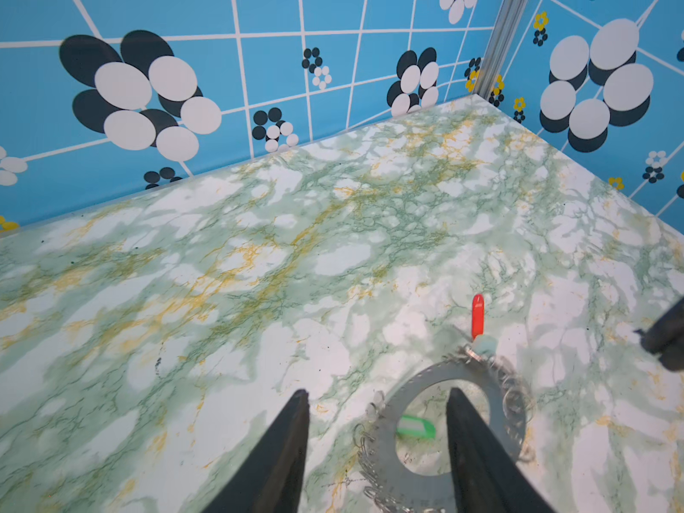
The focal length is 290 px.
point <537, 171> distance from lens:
52.6 cm.
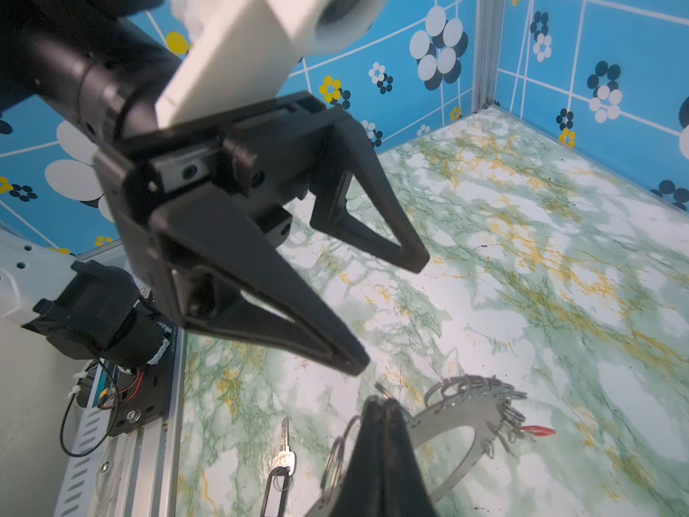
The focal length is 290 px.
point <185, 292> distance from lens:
11.5 cm.
